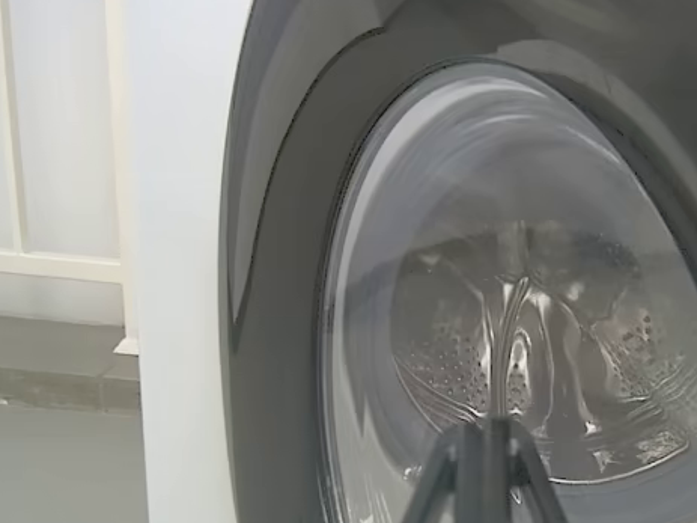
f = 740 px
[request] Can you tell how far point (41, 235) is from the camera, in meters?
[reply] 1.39 m
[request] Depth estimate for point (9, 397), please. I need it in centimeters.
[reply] 137 cm
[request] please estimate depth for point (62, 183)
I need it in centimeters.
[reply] 135 cm
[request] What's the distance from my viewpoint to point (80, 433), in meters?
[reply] 1.27 m
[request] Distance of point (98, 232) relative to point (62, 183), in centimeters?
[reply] 10 cm
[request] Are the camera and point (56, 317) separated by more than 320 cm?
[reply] no
